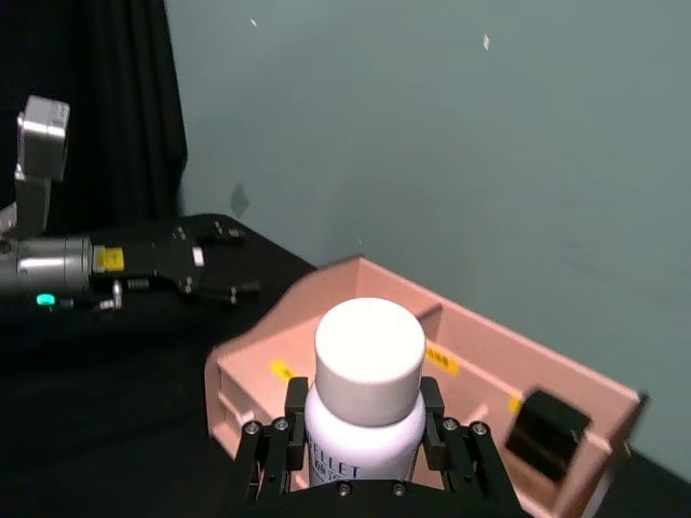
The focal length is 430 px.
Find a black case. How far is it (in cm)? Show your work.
Position in the image: (544, 431)
Opposite edges: (530, 465), (562, 400)
Size in the image = sqrt((562 - 530)**2 + (465 - 400)**2) = 72 px
Physical size ~ 4.5 cm
Depth = focal length * physical size / size in the image = 430 * 4.5 / 72 = 26.9 cm
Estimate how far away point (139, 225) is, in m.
0.821
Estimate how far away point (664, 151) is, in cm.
36.3
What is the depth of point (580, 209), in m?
0.422
